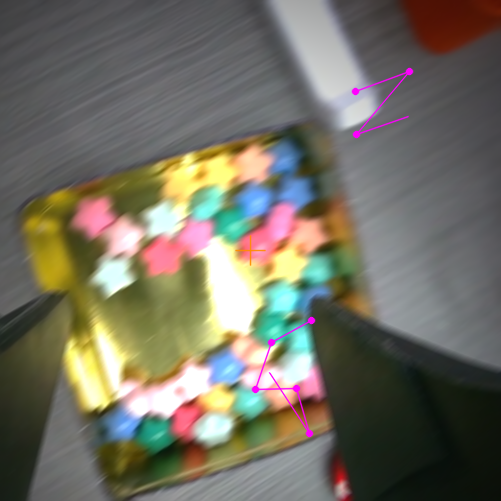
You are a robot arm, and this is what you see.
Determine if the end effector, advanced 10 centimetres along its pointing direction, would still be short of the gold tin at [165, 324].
no
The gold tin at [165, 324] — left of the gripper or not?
yes
